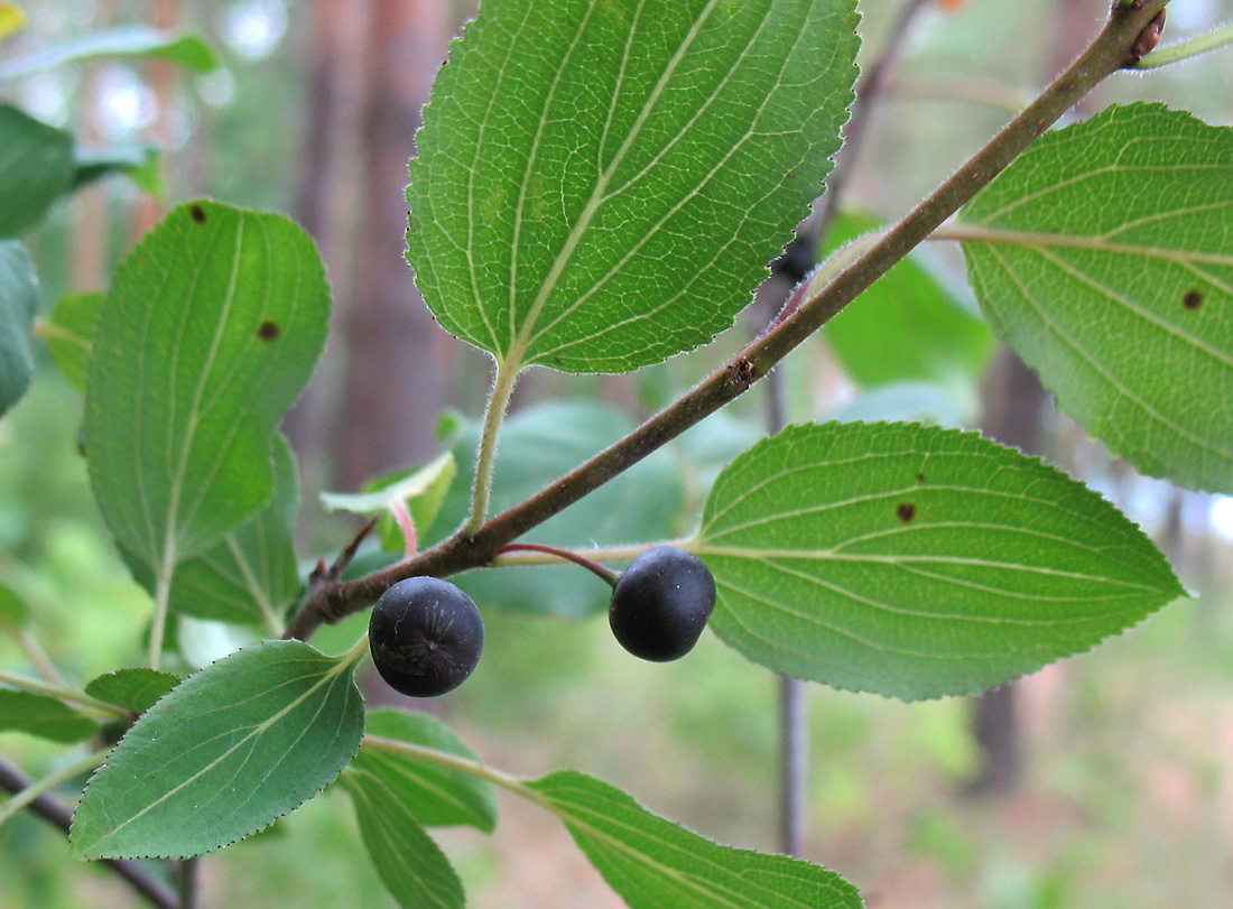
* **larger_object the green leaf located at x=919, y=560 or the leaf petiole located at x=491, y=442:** the green leaf
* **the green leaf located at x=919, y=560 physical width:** 0.8 inches
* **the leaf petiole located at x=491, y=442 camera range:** 3.8 inches
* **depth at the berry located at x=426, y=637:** 3.5 inches
